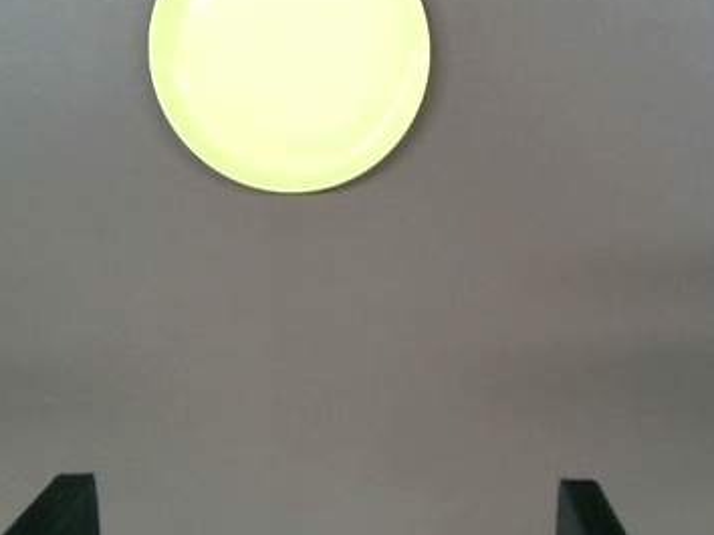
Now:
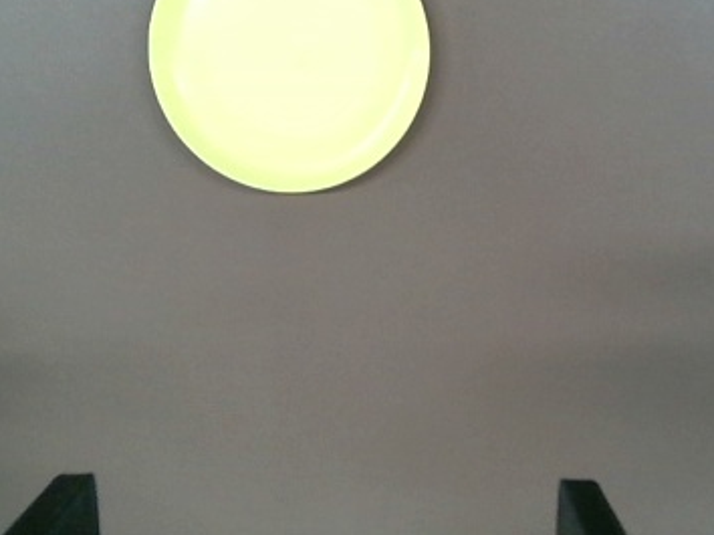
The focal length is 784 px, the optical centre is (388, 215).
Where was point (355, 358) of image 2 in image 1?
[355, 358]
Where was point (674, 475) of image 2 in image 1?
[674, 475]
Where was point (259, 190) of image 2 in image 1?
[259, 191]
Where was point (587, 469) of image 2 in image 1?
[588, 469]
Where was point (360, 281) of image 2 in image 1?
[359, 281]
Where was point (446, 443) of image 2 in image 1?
[446, 443]
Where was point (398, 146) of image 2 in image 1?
[398, 146]
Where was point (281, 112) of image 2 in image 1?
[281, 111]
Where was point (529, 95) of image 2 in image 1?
[529, 96]
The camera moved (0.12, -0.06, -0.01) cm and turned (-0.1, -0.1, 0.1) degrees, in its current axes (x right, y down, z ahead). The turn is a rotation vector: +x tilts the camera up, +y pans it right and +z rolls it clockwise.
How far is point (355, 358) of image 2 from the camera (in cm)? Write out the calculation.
Match in image 1: (355, 358)
Lens distortion: small
Corrected for the turn = (355, 358) rotated by (0.1, 0.1, -0.1) degrees = (357, 357)
Parallax in x = 357 - 355 = 2 px, too small to triangulate
Estimated depth ~ 56.4 cm
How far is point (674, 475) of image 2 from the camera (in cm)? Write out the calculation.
Match in image 1: (674, 475)
Lens distortion: small
Corrected for the turn = (674, 475) rotated by (0.1, 0.1, -0.1) degrees = (676, 473)
Parallax in x = 676 - 674 = 2 px, too small to triangulate
Estimated depth ~ 57.6 cm
